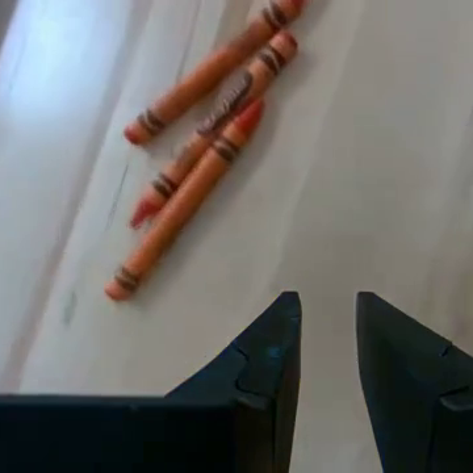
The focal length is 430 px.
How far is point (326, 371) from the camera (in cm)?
14.2
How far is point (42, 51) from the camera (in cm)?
18.8
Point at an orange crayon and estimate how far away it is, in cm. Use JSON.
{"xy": [178, 212], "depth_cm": 15.5}
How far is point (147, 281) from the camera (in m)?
0.163
